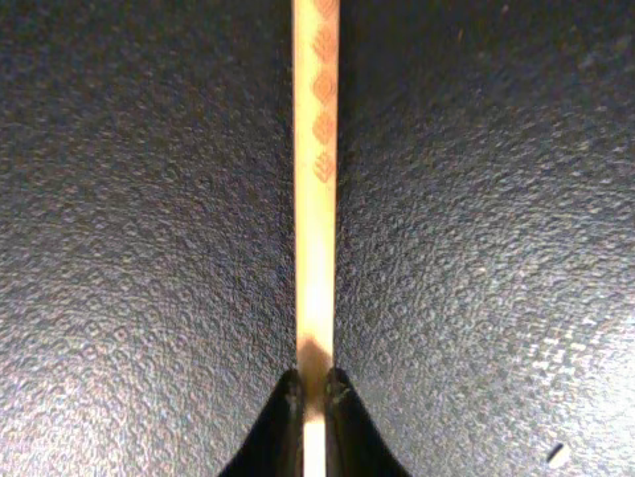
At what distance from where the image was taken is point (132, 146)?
0.087 metres

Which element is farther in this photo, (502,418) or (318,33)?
(502,418)

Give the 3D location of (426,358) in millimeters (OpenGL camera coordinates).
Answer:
(25, -28, -100)

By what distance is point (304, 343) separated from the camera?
9.5cm

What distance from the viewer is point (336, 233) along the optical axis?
92mm

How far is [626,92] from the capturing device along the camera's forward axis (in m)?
0.082

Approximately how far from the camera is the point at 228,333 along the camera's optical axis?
0.098 meters

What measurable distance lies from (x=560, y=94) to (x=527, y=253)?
3.3 cm

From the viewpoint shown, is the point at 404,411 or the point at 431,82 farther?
the point at 404,411

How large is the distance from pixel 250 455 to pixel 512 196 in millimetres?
69

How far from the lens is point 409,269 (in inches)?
3.68

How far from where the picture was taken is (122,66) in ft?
0.270

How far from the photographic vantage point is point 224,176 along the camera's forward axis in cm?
8.8

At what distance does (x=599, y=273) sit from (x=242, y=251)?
7.8 centimetres

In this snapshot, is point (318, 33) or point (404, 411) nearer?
point (318, 33)

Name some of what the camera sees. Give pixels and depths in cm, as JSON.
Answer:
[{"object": "thin wooden chopstick", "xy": [316, 199], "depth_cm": 8.7}]

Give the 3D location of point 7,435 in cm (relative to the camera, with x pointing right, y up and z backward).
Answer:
(-7.8, -5.0, -10.7)

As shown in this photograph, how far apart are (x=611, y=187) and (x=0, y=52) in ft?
0.408
